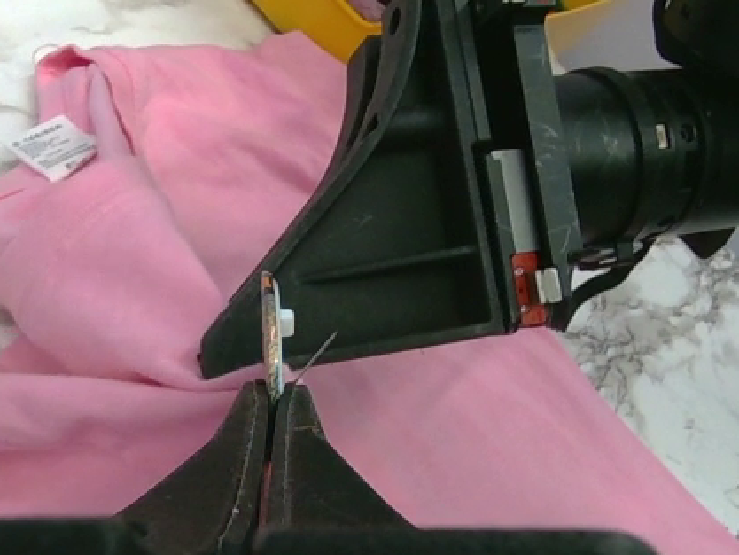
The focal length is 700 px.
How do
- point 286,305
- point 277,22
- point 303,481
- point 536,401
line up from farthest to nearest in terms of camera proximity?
point 277,22
point 536,401
point 286,305
point 303,481

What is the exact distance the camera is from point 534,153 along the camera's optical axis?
188 mm

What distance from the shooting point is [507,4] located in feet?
0.608

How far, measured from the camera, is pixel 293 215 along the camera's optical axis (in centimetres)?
36.1

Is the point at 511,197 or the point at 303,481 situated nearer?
the point at 303,481

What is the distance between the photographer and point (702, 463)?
46.0cm

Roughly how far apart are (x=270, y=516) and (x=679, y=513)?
40.1 centimetres

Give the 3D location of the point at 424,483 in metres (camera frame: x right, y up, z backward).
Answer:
(0.026, -0.097, -0.326)

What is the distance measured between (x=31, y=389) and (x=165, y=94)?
0.197 meters

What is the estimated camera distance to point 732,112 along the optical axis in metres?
0.223

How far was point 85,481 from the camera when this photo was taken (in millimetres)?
223

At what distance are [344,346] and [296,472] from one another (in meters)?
0.094

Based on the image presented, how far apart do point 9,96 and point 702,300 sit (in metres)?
0.521

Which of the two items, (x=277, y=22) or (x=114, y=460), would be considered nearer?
(x=114, y=460)

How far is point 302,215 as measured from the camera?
19.0cm

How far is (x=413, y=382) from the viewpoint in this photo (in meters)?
0.357

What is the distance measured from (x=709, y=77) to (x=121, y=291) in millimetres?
193

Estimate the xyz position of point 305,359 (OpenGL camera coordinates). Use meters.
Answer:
(-0.017, -0.022, -0.185)

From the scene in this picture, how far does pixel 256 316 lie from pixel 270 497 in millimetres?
102

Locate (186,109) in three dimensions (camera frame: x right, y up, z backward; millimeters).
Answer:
(-95, 87, -357)

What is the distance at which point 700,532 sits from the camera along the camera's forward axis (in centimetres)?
41.3

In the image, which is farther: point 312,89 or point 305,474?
point 312,89

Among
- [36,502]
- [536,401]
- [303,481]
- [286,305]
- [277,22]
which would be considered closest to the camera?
[303,481]
